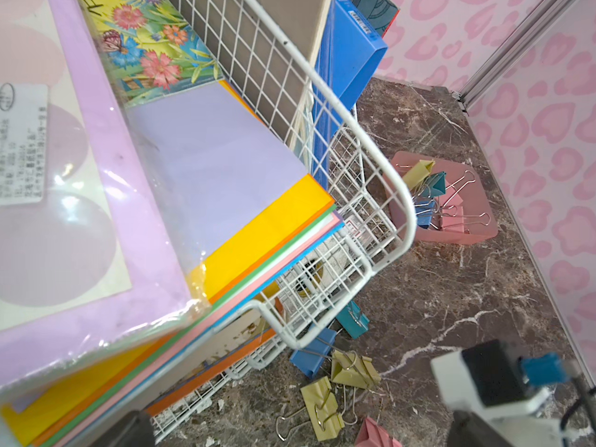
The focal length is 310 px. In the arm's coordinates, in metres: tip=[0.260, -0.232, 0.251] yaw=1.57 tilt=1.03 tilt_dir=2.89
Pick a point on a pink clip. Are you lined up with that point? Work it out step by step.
Pink clip: pixel (374, 444)
Where the gripper would land if lowered straight down: (203, 435)
Gap right in the picture: about 0.175 m
Gap up in the picture: about -0.009 m
Picture right, in the arm's axes = (cos(yaw), sin(yaw)) = (cos(1.57), sin(1.57)) = (0.001, 1.000)
Picture up, in the arm's axes = (-sin(yaw), cos(yaw)) = (-1.000, 0.001)
Move = gap right * picture right + gap up * picture up = 0.175 * (0.001, 1.000) + (-0.009) * (-1.000, 0.001) = (0.009, 0.175) m
Target = tip + move = (0.260, -0.232) + (0.009, 0.175) = (0.269, -0.057) m
Distance to move = sqrt(0.009^2 + 0.175^2) = 0.175 m
Lined up (within 0.02 m)? 0.175 >= 0.02, so no
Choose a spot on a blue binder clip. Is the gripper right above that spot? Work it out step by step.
Blue binder clip: pixel (306, 358)
Where the gripper would land if lowered straight down: (203, 435)
Gap right in the picture: about 0.096 m
Gap up in the picture: about 0.066 m
Picture right, in the arm's axes = (cos(yaw), sin(yaw)) = (cos(1.57), sin(1.57)) = (0.001, 1.000)
Picture up, in the arm's axes = (-sin(yaw), cos(yaw)) = (-1.000, 0.001)
Move = gap right * picture right + gap up * picture up = 0.096 * (0.001, 1.000) + 0.066 * (-1.000, 0.001) = (-0.066, 0.096) m
Target = tip + move = (0.260, -0.232) + (-0.066, 0.096) = (0.194, -0.136) m
Distance to move = sqrt((-0.066)^2 + 0.096^2) = 0.116 m
Lined up (within 0.02 m)? 0.116 >= 0.02, so no
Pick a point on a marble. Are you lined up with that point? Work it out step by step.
Marble: pixel (452, 298)
Where the gripper would land if lowered straight down: (203, 435)
Gap right in the picture: about 0.338 m
Gap up in the picture: about 0.166 m
Picture right, in the arm's axes = (cos(yaw), sin(yaw)) = (cos(1.57), sin(1.57)) = (0.001, 1.000)
Picture up, in the arm's axes = (-sin(yaw), cos(yaw)) = (-1.000, 0.001)
Move = gap right * picture right + gap up * picture up = 0.338 * (0.001, 1.000) + 0.166 * (-1.000, 0.001) = (-0.166, 0.338) m
Target = tip + move = (0.260, -0.232) + (-0.166, 0.338) = (0.094, 0.106) m
Distance to move = sqrt((-0.166)^2 + 0.338^2) = 0.377 m
Lined up (within 0.02 m)? 0.377 >= 0.02, so no
